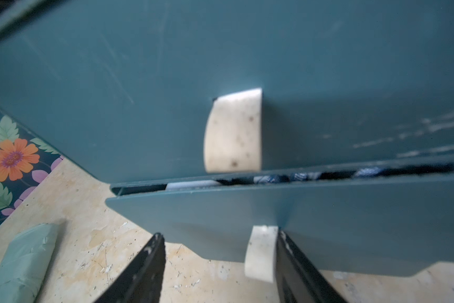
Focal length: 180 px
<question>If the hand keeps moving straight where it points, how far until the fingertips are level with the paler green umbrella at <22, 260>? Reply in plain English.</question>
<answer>For the fingertips to be even with the paler green umbrella at <22, 260>, the arm must advance 9.1 centimetres.</answer>
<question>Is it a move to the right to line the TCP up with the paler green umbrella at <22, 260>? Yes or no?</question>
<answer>No</answer>
